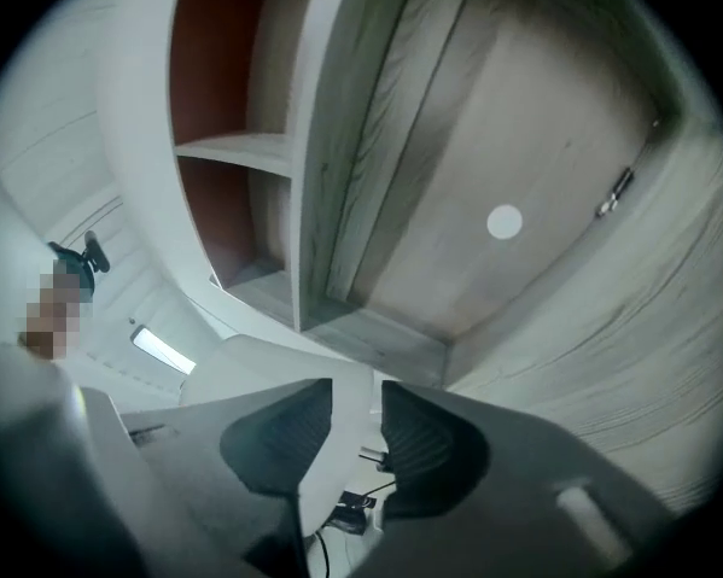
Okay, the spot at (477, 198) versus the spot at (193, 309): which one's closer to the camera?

The spot at (477, 198)

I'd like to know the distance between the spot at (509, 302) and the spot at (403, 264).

8.2 in

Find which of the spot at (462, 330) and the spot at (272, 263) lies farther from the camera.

The spot at (272, 263)

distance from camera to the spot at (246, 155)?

4.9 in

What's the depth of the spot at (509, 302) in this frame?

11.0 in

